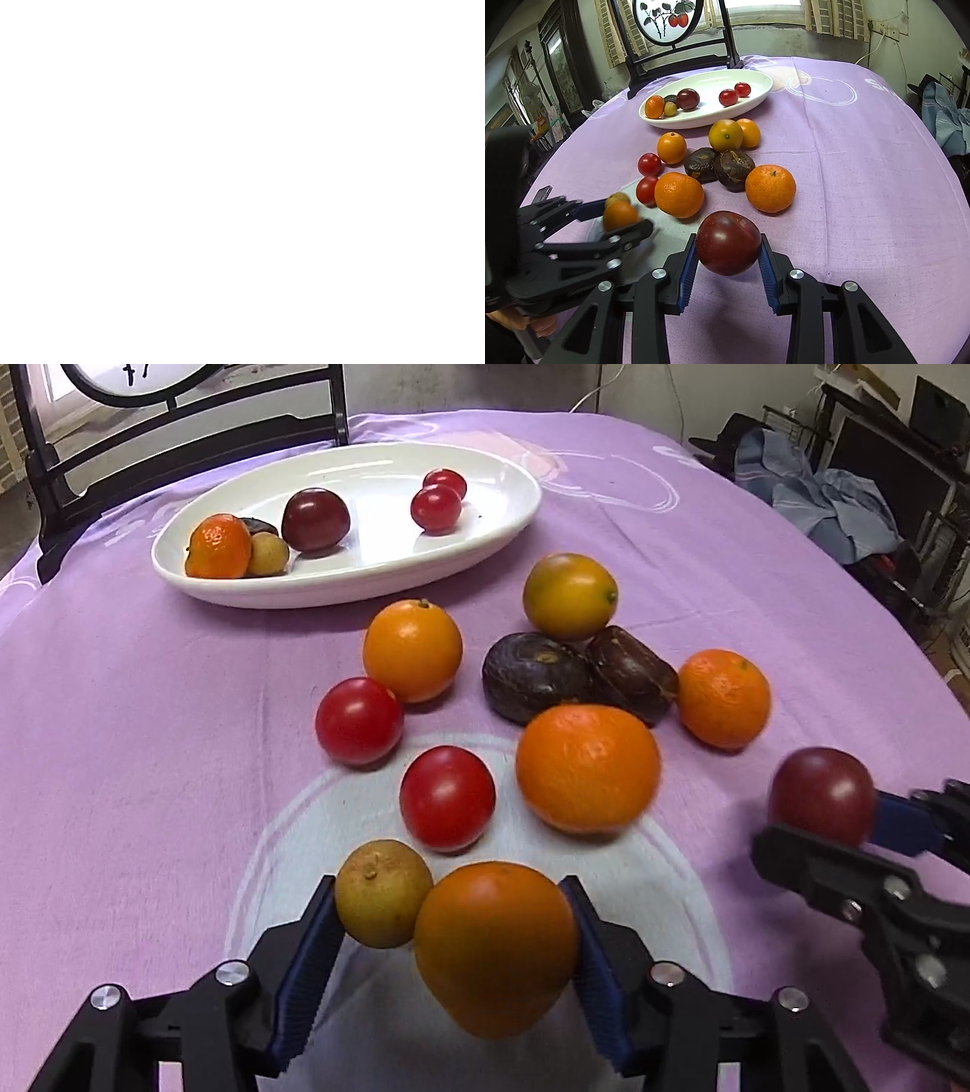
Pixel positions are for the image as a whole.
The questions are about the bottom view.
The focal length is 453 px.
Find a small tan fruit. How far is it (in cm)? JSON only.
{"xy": [385, 894], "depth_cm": 10.1}
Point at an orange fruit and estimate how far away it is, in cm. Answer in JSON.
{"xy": [496, 946], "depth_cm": 8.8}
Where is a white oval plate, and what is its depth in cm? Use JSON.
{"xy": [499, 533], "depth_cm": 19.6}
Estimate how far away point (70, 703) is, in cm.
18.3
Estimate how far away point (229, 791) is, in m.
0.155
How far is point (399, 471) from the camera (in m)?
0.311
